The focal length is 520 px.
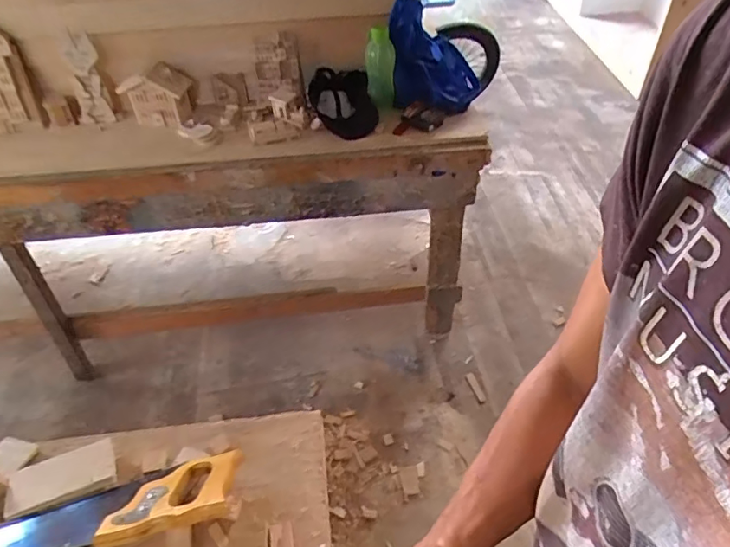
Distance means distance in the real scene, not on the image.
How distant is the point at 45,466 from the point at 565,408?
2.003ft

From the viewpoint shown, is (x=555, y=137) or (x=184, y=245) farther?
(x=555, y=137)

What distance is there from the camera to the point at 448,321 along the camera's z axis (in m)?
1.707

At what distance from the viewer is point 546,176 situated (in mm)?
2275

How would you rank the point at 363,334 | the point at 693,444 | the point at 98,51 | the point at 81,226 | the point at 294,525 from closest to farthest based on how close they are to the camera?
the point at 693,444
the point at 294,525
the point at 98,51
the point at 81,226
the point at 363,334

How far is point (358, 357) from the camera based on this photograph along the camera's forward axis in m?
1.709

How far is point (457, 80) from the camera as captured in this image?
134.5 cm

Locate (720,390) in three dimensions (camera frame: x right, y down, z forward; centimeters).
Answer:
(15.2, 5.0, 22.4)

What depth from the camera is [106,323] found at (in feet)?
4.903

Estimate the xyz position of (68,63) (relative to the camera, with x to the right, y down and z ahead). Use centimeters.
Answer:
(-68.2, -48.3, 120.3)

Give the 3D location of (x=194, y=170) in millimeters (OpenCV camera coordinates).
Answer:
(-386, -234, 1181)

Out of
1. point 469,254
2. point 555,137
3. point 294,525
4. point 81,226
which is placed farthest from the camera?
point 555,137

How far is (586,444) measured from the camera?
322 mm

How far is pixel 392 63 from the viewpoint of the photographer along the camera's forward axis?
1251 millimetres

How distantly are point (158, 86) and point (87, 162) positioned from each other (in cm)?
24.5

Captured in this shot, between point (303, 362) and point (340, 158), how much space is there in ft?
2.352

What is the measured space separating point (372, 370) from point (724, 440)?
148.2cm

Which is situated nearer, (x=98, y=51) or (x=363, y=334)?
(x=98, y=51)

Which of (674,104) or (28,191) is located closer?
(674,104)

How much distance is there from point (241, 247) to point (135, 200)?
85.6 cm

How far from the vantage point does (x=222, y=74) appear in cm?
131.6

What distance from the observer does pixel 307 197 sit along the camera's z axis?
1309 millimetres

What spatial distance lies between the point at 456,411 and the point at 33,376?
1344mm
